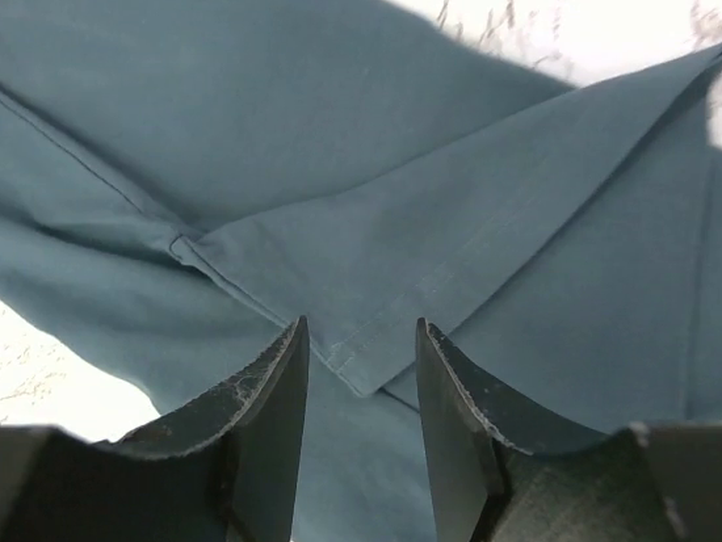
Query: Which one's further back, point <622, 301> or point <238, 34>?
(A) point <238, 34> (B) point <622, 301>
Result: A
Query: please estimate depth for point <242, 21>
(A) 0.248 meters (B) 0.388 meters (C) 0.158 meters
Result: A
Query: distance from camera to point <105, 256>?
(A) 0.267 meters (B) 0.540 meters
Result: A
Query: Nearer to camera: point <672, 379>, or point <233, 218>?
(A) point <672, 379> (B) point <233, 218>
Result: A
